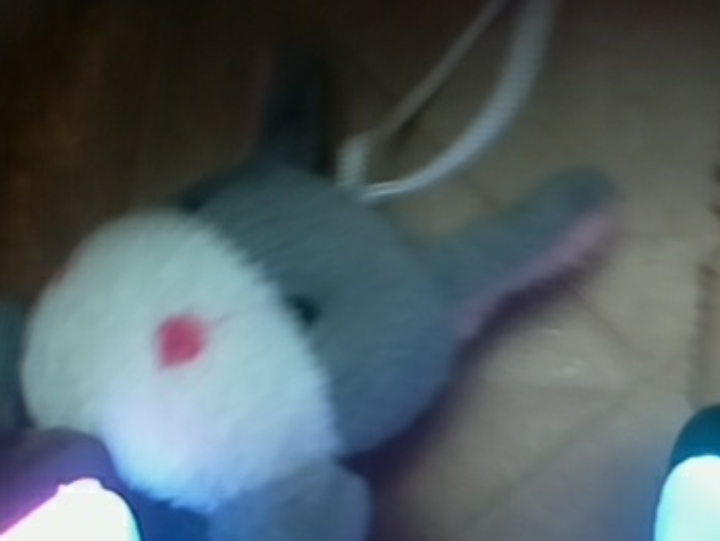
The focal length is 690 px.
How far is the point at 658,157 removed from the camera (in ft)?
0.310

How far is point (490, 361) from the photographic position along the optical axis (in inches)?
3.90

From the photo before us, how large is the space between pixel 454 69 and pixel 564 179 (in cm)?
2.3

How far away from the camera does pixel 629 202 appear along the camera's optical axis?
95 millimetres

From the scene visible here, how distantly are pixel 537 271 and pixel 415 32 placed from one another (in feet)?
0.133

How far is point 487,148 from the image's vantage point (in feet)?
0.328

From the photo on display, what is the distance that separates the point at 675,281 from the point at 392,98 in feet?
0.159

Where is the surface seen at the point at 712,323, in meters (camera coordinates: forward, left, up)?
(0.092, -0.048, -0.007)

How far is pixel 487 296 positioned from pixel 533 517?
31 mm

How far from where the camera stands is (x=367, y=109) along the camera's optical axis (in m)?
0.104

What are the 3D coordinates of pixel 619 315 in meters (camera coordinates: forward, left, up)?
(0.095, -0.036, -0.006)

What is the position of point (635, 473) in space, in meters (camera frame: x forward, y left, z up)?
(0.094, -0.038, -0.028)

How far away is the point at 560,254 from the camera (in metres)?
0.097

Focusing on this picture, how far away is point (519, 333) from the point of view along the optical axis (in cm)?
9.8

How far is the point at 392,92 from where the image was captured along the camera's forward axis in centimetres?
10.4

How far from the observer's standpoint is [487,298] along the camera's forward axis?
0.098m

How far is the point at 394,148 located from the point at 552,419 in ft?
0.148

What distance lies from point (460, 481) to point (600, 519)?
2.0 cm
